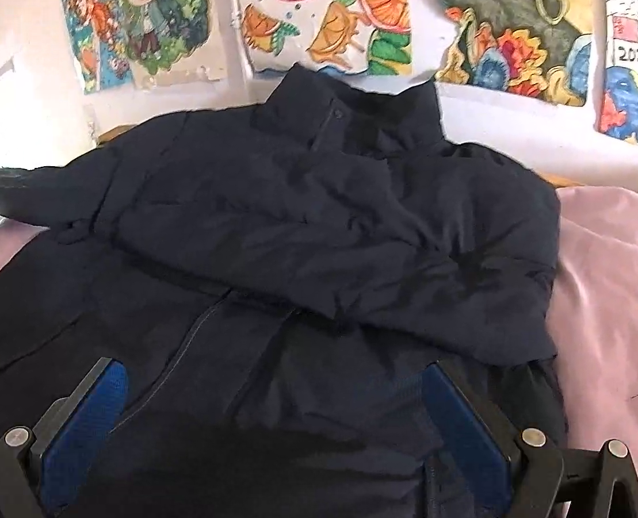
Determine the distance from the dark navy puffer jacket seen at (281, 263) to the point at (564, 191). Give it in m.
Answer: 0.359 m.
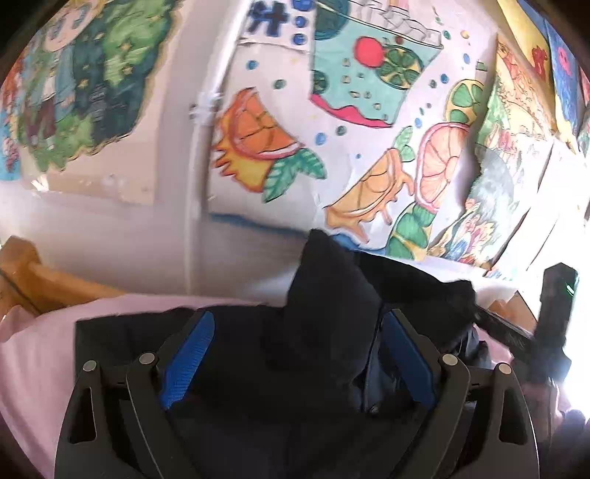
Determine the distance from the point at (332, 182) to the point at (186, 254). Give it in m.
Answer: 0.170 m.
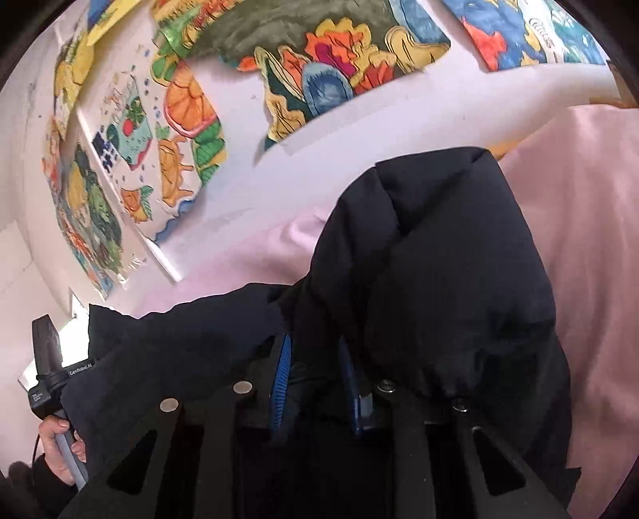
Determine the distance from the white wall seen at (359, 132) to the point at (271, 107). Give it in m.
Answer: 0.097 m.
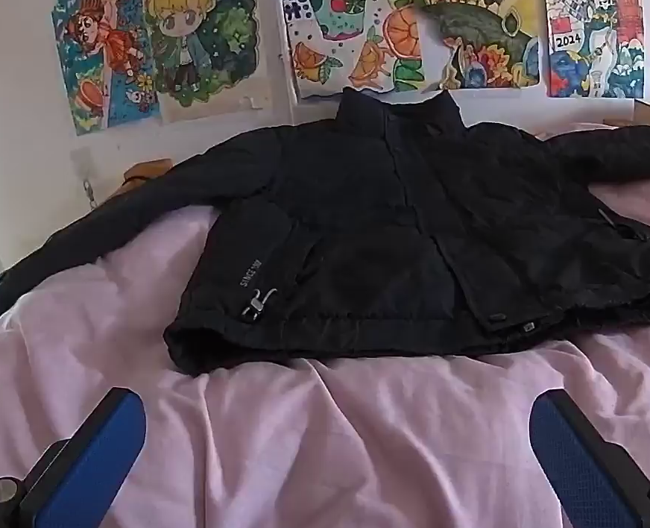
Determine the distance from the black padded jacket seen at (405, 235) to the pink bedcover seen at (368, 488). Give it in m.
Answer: 0.284 m.
